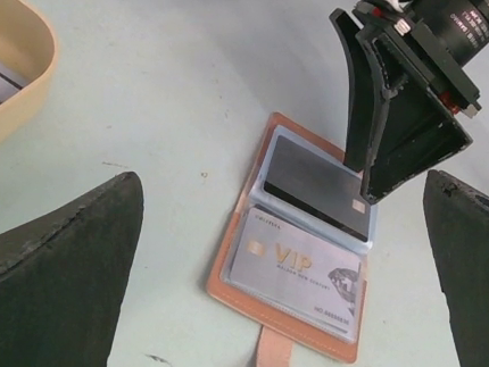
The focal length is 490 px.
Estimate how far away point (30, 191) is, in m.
0.262
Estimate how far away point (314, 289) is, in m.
0.306
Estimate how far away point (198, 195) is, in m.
0.312
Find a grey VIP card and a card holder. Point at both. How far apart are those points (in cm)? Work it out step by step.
Grey VIP card: at (293, 269), depth ≈ 30.7 cm
Card holder: at (256, 307), depth ≈ 28.3 cm
Difference across the image ≈ 2.6 cm
Depth difference = 30.7 - 28.3 = 2.4 cm
Total distance = sqrt(difference across the image^2 + depth difference^2) = sqrt(2.6^2 + 2.4^2) = 3.5 cm
